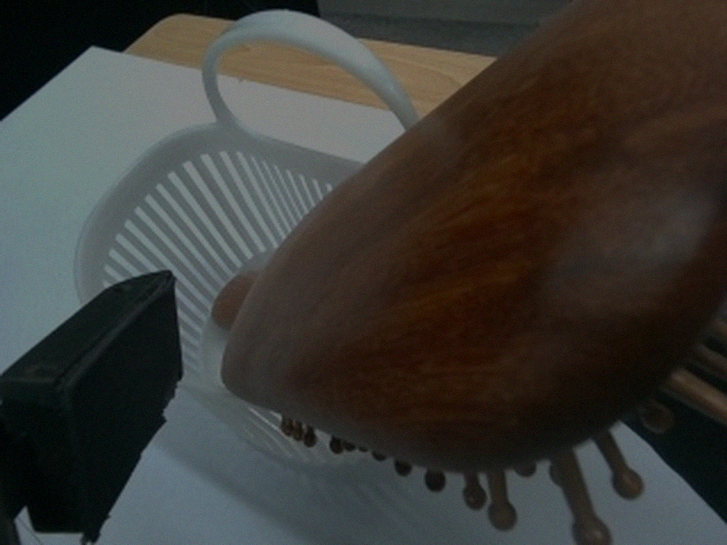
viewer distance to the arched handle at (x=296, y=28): 5.2 inches
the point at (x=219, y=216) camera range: 9.0 inches
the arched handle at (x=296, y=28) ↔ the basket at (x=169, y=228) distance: 4.5 inches
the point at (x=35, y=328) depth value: 11.0 inches
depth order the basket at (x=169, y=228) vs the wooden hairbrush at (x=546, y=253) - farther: the basket
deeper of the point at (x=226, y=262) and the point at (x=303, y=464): the point at (x=226, y=262)
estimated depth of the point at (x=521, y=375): 1.4 inches
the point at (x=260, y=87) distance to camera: 14.6 inches
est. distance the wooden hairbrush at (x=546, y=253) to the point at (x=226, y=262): 8.6 inches
